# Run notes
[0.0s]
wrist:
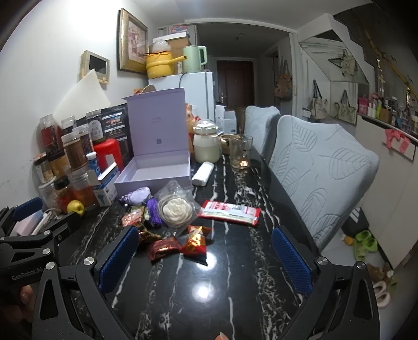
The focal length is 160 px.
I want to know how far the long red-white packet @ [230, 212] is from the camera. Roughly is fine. 0.36 m.
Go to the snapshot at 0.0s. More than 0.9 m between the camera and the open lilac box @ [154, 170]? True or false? False.
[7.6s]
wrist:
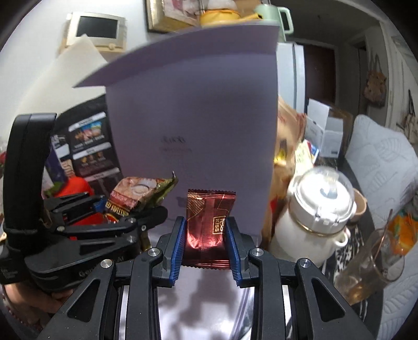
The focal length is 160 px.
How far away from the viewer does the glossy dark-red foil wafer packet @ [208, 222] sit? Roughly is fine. 0.12 m.
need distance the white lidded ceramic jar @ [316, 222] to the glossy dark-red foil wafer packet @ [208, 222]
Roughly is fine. 0.11 m.
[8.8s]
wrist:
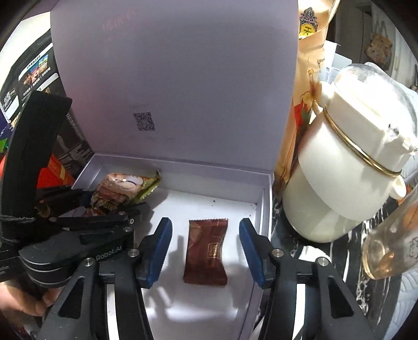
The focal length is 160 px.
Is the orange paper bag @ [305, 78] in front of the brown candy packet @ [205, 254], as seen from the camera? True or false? True.
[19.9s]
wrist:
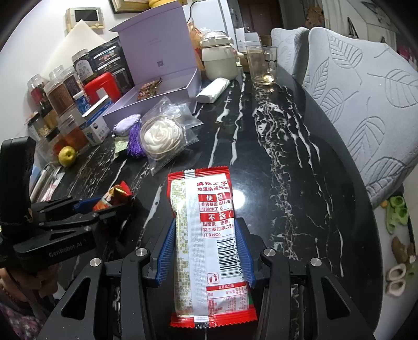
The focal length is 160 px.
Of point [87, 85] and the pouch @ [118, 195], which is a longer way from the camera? Point [87, 85].
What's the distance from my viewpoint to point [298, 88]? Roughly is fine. 0.32 m.
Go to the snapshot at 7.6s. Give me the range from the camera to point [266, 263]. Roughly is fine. 0.07 m.
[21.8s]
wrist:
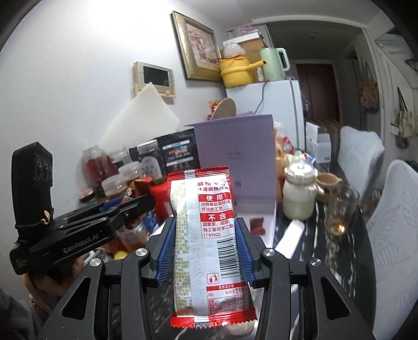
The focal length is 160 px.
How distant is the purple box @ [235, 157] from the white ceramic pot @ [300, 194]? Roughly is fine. 0.20 m.
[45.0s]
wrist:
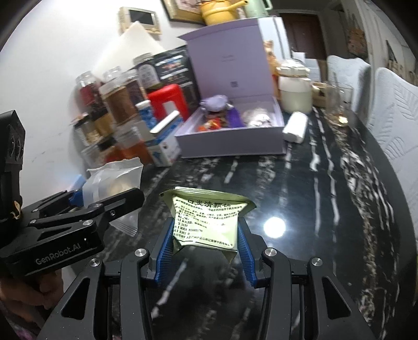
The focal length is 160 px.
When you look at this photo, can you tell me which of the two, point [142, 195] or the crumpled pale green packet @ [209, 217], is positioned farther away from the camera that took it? Point [142, 195].
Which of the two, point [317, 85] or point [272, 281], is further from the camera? Point [317, 85].
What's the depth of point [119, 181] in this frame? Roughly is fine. 0.15 m.
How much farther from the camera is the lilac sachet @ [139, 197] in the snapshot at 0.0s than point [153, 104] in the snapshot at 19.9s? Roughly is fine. 0.08 m.
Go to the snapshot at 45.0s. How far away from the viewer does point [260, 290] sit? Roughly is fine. 0.13 m.
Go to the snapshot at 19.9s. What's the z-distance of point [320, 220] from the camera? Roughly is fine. 0.13 m.
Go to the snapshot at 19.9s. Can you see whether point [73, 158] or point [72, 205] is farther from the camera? Point [73, 158].
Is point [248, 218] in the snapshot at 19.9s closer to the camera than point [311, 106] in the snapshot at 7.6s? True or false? True.
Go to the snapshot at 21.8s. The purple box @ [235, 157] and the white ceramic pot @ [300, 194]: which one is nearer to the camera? The white ceramic pot.
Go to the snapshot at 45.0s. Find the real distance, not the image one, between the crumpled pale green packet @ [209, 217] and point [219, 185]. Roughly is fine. 0.15 m.
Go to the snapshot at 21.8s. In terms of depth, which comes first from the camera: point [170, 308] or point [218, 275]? Point [218, 275].
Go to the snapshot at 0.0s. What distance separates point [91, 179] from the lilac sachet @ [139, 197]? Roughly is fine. 0.15 m.
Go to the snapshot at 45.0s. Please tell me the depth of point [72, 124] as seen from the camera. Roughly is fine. 0.33 m.
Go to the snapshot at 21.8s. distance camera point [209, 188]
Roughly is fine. 0.14 m.
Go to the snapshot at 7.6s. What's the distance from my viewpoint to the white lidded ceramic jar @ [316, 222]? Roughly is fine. 0.12 m.
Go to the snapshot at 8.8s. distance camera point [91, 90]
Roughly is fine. 0.11 m.
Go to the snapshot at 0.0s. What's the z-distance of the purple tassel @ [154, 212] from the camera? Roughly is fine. 0.34 m.
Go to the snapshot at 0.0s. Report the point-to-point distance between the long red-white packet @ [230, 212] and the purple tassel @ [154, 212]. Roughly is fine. 0.17 m.
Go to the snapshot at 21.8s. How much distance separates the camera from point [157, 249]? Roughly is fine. 0.08 m.
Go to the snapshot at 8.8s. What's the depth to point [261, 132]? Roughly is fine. 0.11 m.
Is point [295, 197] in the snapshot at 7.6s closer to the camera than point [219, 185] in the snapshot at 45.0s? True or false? True.
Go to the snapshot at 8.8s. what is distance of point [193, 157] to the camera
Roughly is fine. 0.14 m.
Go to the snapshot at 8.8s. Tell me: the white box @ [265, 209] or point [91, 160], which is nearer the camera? The white box @ [265, 209].
